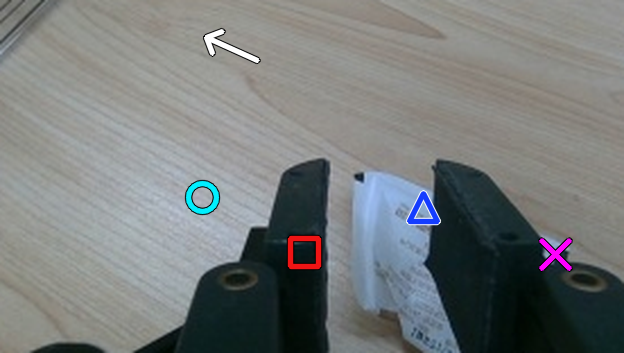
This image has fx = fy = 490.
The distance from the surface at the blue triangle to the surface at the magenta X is 4.2 centimeters.
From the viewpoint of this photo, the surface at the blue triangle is 14.3 centimeters away.
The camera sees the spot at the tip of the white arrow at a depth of 18.9 centimeters.
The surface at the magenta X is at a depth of 14.2 centimeters.
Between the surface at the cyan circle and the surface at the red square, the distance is 9.1 centimeters.
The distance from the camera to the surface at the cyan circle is 15.9 centimeters.
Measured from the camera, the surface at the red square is 7.5 centimeters away.
